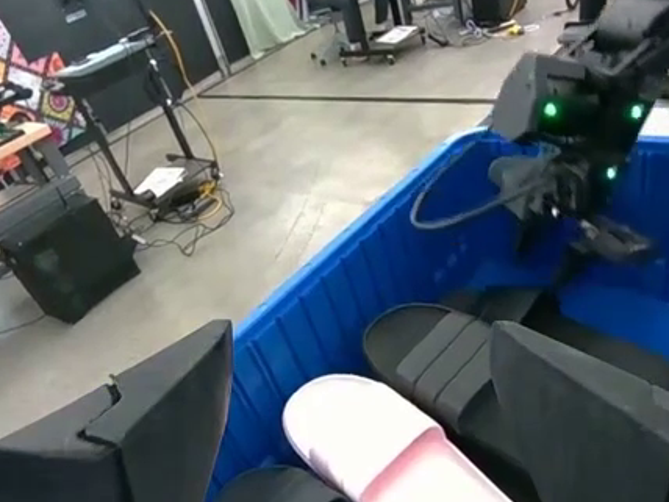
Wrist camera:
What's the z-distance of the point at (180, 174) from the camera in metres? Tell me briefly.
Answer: About 3.41 metres from the camera.
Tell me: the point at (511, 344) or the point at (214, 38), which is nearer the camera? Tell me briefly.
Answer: the point at (511, 344)
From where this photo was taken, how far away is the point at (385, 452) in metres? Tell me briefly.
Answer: Looks like 0.41 metres.
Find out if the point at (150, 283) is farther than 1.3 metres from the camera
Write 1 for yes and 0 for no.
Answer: 1
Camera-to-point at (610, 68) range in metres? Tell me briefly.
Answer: Around 0.43 metres.
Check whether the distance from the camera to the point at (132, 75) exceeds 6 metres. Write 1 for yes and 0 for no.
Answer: 0
